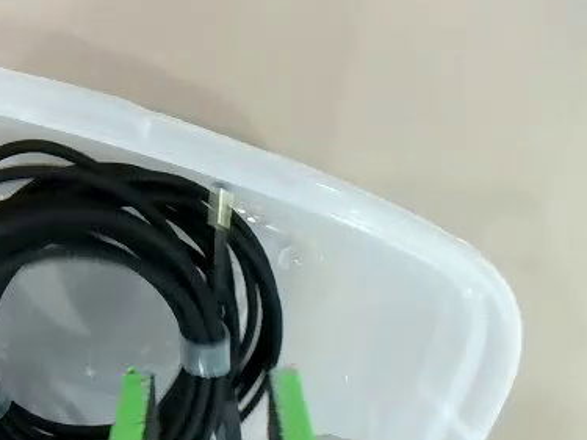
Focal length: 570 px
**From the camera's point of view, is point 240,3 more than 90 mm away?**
yes

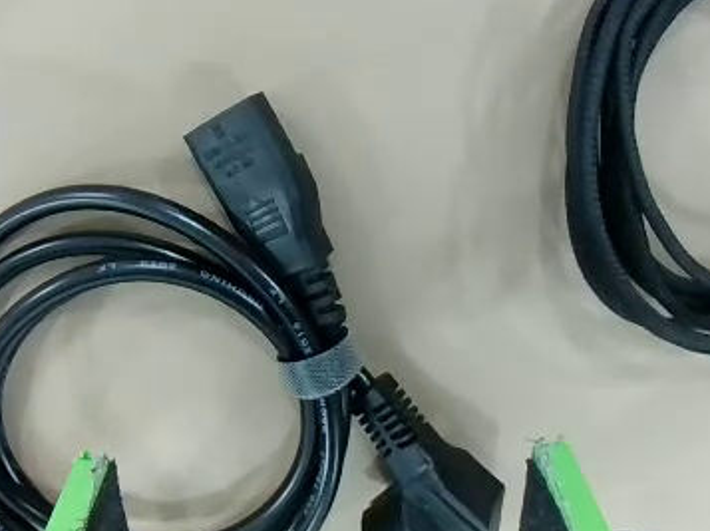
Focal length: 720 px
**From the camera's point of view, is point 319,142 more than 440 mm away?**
no

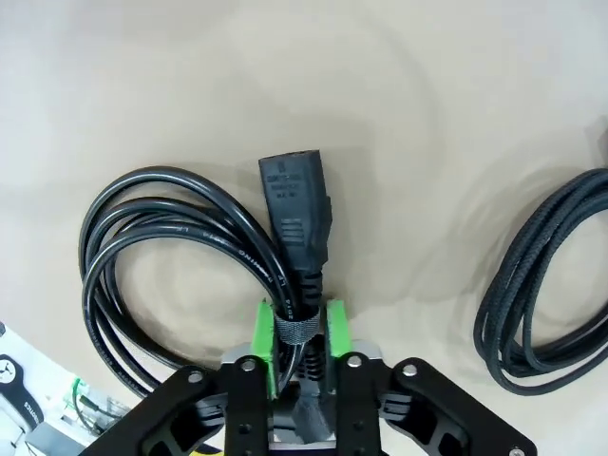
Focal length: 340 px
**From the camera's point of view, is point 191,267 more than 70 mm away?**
yes

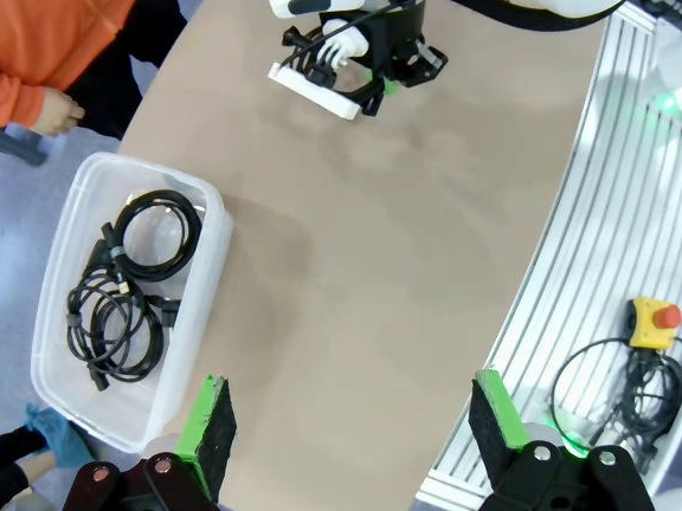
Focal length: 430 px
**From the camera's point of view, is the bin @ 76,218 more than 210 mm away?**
yes

